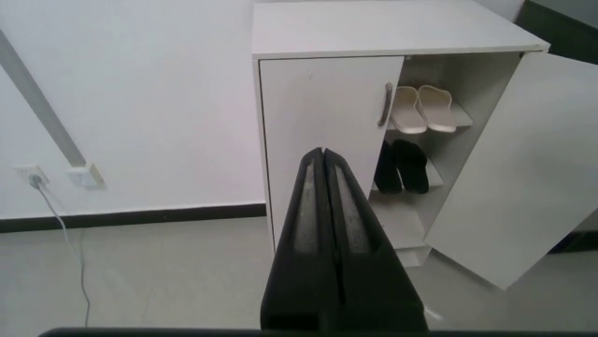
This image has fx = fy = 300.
### Quick check: width of the black slipper located at (409,157)? Use centimetres.
10 centimetres

### Which is farther from the spot the photo was taken from, the handle or the black slipper located at (409,157)?
The black slipper

